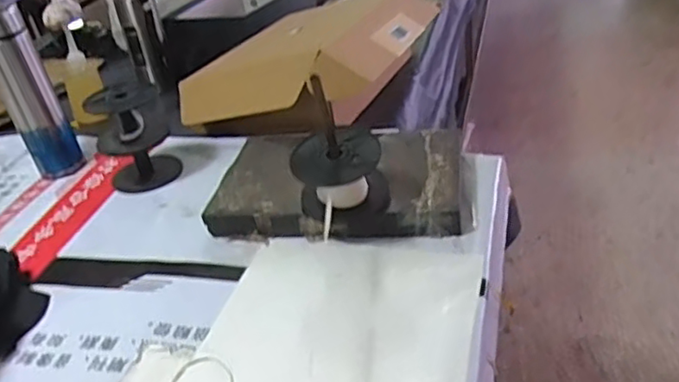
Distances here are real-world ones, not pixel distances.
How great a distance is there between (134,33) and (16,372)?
75.6cm

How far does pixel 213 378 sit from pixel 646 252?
152.9cm

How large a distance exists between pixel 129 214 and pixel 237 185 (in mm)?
154

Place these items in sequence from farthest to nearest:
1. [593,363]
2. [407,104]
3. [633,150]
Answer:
[633,150], [593,363], [407,104]

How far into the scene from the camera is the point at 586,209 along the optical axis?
1.917 m

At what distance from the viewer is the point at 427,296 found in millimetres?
592

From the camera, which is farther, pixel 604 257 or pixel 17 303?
pixel 604 257

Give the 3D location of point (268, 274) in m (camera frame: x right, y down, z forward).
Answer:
(-0.075, 0.087, 0.643)

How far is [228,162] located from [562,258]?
121.2 cm

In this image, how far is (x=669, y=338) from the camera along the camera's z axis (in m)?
1.455

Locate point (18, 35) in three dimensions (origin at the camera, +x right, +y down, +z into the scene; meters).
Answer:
(-0.414, -0.201, 0.794)

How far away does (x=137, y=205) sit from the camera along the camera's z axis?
803mm

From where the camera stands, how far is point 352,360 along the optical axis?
1.751 ft

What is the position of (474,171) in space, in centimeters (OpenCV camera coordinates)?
(16.5, -2.4, 75.2)

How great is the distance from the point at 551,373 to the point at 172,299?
1.103 metres

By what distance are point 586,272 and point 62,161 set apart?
4.467 feet

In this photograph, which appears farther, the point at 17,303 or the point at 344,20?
the point at 344,20

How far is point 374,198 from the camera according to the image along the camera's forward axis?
0.672 meters

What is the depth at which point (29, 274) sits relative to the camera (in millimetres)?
705

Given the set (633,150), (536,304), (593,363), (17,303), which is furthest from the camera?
(633,150)

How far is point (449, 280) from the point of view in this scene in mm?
601

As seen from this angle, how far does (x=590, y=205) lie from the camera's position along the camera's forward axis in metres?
1.910

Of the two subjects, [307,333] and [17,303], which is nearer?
[307,333]
